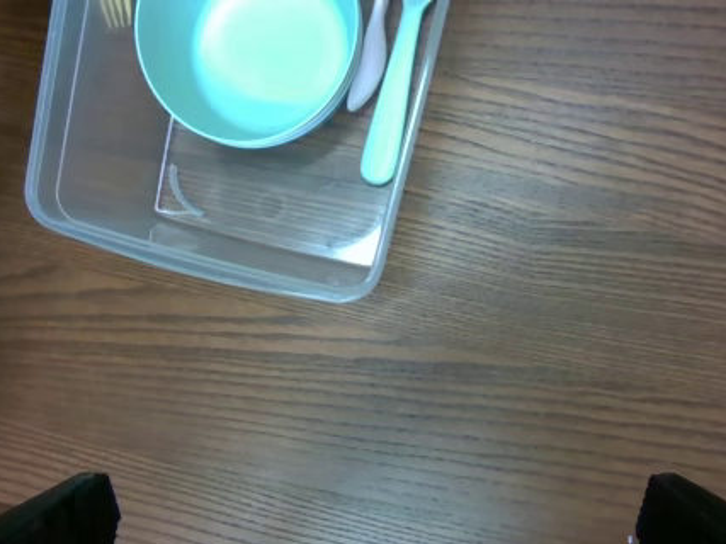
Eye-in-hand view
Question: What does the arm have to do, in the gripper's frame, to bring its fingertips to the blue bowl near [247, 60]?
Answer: 7.6 cm to the left, 6.7 cm up and 29.1 cm forward, relative to the hand.

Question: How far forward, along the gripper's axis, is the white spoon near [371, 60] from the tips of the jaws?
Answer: Still 29.3 cm.

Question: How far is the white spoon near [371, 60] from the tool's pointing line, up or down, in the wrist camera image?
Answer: Approximately 6.7 cm up.

